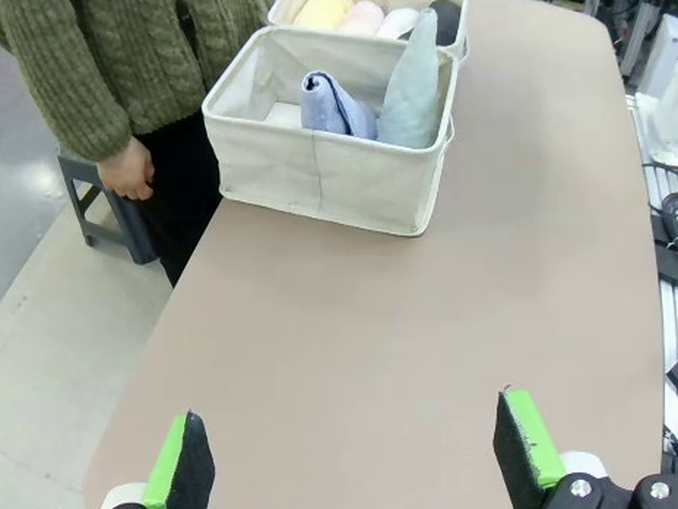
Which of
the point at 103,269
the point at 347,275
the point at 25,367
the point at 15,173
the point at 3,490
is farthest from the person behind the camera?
the point at 15,173

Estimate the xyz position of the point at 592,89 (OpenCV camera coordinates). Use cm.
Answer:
(46.4, -29.7, 85.9)

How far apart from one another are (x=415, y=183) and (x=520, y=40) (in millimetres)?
570

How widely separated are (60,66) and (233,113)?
0.23 metres

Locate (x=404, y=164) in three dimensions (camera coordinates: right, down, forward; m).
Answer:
(0.070, -0.096, 0.558)

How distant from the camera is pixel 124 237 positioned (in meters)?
1.60

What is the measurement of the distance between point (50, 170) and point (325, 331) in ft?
6.17

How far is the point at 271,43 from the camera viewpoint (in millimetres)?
709

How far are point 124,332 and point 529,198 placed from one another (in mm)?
1276

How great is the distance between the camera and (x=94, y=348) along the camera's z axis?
4.876 ft

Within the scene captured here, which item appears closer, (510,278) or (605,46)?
(510,278)

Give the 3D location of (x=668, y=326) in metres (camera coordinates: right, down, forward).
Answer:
(0.539, 0.114, 0.745)

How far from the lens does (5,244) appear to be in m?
1.73

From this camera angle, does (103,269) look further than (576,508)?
Yes

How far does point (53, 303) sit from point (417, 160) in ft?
4.84

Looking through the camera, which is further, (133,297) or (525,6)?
(133,297)

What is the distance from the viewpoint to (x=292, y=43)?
0.71 metres

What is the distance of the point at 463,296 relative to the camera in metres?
0.61

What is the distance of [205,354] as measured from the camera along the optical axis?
21.89 inches

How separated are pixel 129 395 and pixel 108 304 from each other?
1177mm

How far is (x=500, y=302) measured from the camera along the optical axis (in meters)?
0.60

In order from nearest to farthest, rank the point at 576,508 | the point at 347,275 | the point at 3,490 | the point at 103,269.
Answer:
the point at 576,508 < the point at 347,275 < the point at 3,490 < the point at 103,269

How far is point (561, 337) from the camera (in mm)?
575
